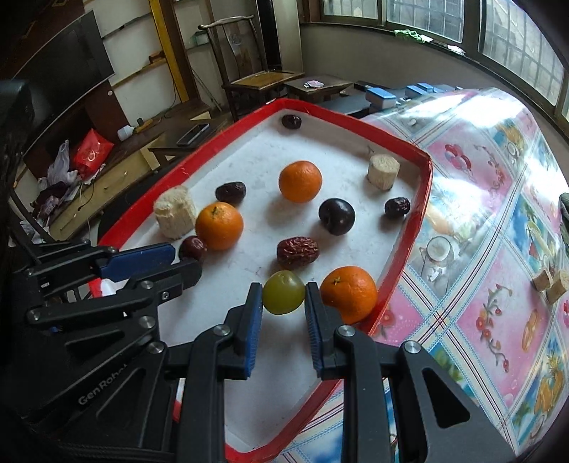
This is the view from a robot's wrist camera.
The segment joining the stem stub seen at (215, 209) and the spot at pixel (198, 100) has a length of 1813 millimeters.
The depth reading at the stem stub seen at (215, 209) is 146 millimeters.
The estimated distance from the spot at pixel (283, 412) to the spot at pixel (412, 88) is 472 millimeters.
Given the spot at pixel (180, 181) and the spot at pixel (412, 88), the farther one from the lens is the spot at pixel (412, 88).
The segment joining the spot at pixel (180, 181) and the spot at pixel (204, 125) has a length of 865 millimeters.
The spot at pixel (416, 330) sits 125 millimeters from the camera.
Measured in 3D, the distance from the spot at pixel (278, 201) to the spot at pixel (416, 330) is 154 millimeters.
